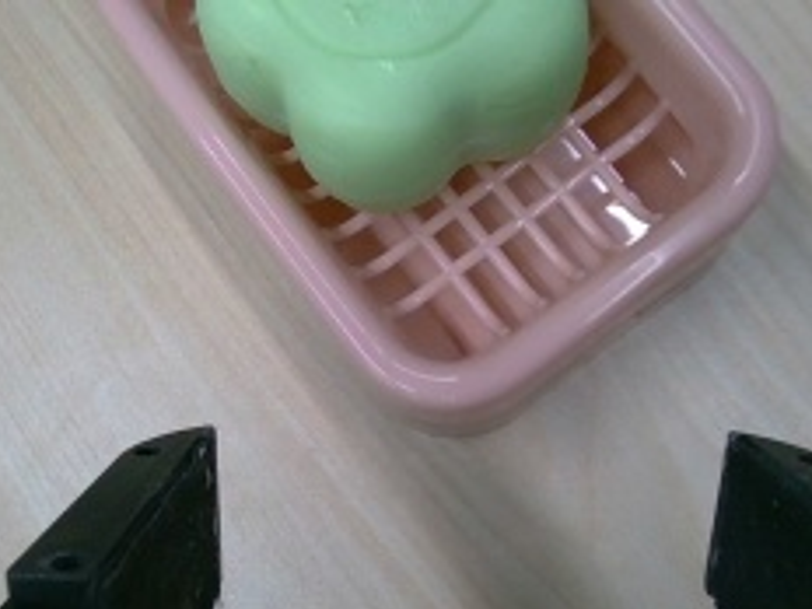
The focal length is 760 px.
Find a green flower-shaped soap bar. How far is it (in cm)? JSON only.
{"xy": [411, 89], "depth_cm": 11.6}
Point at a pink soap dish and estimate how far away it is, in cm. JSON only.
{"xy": [470, 288], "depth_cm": 15.7}
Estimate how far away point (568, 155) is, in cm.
15.0
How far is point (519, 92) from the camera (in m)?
0.119
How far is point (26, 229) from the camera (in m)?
0.176
